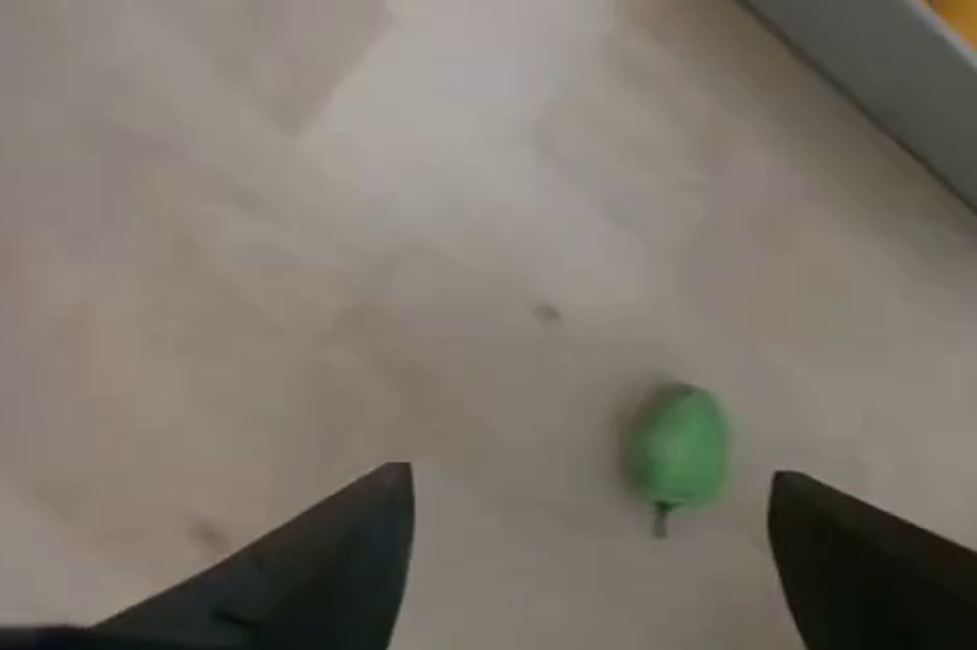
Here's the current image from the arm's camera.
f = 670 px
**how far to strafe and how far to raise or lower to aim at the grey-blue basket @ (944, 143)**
Needs 11.1 cm to the right and 5.1 cm up to point at the grey-blue basket @ (944, 143).

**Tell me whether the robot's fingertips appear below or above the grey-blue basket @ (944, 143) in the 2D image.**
In the 2D image, the robot's fingertips are below the grey-blue basket @ (944, 143).

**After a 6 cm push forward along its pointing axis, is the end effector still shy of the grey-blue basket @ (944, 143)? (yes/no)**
Yes

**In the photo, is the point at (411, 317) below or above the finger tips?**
In the photo, the point at (411, 317) is above the finger tips.

